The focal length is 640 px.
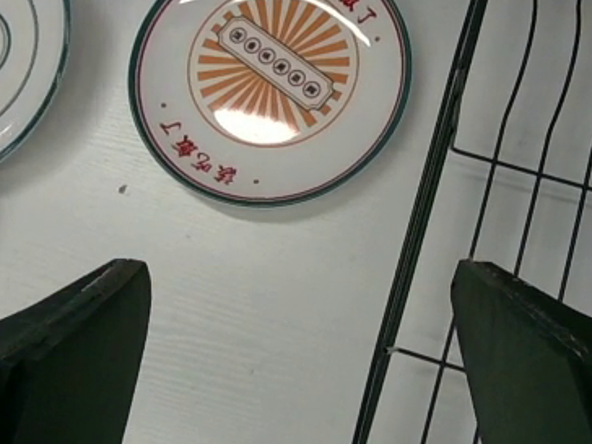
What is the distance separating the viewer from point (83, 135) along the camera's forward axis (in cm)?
41.8

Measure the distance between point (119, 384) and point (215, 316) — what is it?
25.9 cm

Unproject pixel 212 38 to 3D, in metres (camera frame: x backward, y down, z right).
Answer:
(-0.415, -0.121, -0.055)

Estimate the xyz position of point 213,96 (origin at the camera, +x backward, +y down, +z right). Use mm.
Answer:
(-408, -81, -53)

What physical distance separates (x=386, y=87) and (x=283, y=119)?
6.7 centimetres

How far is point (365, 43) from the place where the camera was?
40.0cm

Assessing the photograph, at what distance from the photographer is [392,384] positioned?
1.209 feet

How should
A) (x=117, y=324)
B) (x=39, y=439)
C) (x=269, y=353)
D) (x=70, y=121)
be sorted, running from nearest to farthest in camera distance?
1. (x=39, y=439)
2. (x=117, y=324)
3. (x=269, y=353)
4. (x=70, y=121)

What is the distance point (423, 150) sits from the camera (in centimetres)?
38.9

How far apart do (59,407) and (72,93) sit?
1.194 ft

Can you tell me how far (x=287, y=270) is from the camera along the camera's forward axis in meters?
0.387

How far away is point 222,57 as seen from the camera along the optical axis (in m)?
0.412

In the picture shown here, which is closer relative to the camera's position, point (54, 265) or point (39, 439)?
point (39, 439)

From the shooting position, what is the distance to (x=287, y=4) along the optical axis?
0.412 m

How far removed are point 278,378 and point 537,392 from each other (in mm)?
291

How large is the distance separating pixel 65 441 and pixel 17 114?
0.373 meters

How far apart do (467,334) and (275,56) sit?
0.304 meters

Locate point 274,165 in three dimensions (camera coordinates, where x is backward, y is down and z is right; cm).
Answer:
(-39.4, -3.5, -1.3)

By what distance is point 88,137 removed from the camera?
0.418 meters

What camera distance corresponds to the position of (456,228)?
0.378 m

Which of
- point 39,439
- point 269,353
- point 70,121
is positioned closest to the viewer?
point 39,439

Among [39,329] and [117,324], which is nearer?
[39,329]

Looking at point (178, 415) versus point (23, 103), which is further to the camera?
point (23, 103)
